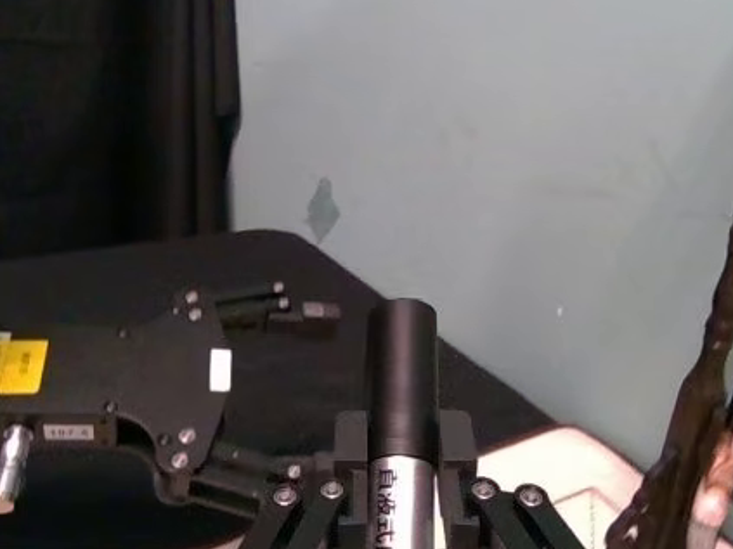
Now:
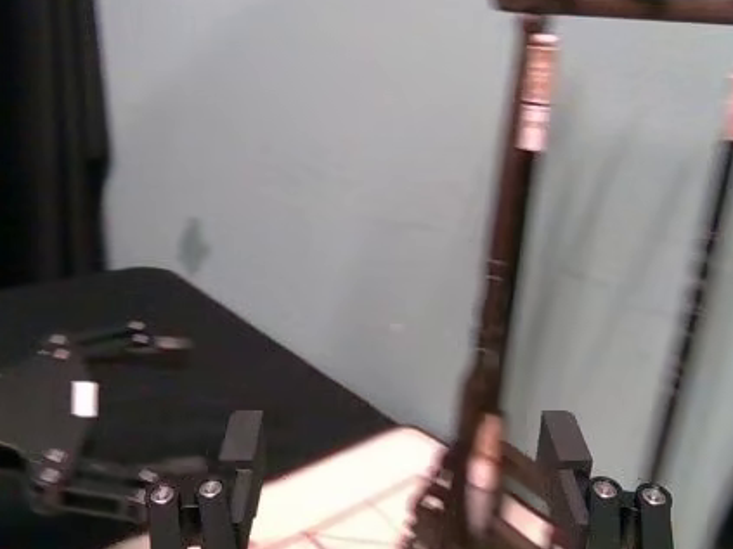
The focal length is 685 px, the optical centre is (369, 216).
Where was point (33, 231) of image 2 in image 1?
[160, 188]
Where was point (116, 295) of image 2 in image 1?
[242, 256]
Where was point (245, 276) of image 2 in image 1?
[377, 244]
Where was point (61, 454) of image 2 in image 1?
[191, 435]
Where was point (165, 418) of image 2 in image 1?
[294, 394]
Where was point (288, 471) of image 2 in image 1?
hidden
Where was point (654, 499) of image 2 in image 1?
on the gripper
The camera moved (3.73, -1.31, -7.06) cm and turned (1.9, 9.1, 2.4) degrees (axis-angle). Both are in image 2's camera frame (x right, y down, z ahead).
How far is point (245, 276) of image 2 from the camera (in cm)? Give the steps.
Same point in image 1: (377, 244)
Lens distortion: small
Corrected for the turn = (377, 244) rotated by (-1.9, -9.1, -2.4) degrees = (269, 269)
Shift in x = 269 − 245 = 24 px
Pixels from centre = 269 − 369 = -100 px
Depth = (focal length × move right − pixels from centre × move ahead) / shift = (685 × 3.73 − (-100) × (-7.06)) / 24 = (2555.05 − 706) / 24 = 1849.05 / 24 = 77.0 cm
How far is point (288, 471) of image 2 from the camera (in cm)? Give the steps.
Same point in image 1: hidden, so can't triangulate
Depth ≈ 48.9 cm
